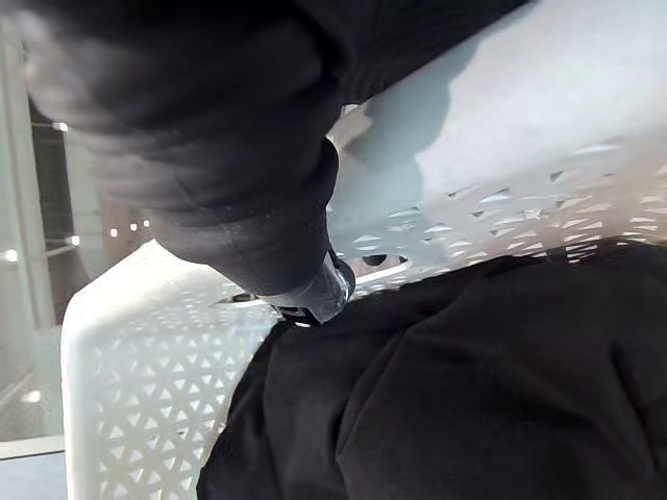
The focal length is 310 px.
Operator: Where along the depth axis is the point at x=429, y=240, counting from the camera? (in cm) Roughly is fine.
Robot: That's 10 cm.
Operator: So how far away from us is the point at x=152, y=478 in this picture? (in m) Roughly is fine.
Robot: 0.18 m from the camera.
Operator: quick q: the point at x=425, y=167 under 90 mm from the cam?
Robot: yes
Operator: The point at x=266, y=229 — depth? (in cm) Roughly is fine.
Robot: The point at x=266, y=229 sits about 6 cm away.
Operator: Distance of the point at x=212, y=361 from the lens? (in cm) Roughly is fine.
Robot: The point at x=212, y=361 sits about 20 cm away.
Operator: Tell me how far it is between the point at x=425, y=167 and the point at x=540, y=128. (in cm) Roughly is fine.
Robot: I'd say 2 cm.
